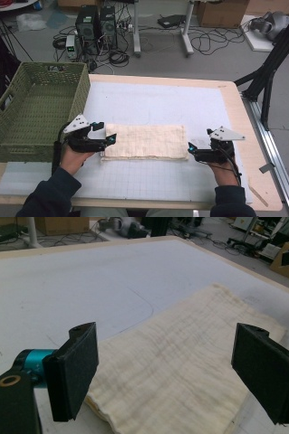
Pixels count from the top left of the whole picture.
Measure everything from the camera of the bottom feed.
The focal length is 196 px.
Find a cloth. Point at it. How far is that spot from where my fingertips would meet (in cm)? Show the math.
Where the fingertips would meet: pixel (164, 336), depth ≈ 11.2 cm
Cloth: pixel (181, 366), depth ≈ 20.8 cm
Ahead = object depth - fingertip depth = 20.8 - 11.2 = 9.6 cm
Right of the fingertips ≈ 2.7 cm
Down from the fingertips ≈ 3.8 cm
Distance = √(ahead² + right² + down²) = √(9.6² + 2.7² + 3.8²) = 10.7 cm
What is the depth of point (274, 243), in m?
2.907
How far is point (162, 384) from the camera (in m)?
0.186
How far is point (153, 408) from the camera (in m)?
0.166
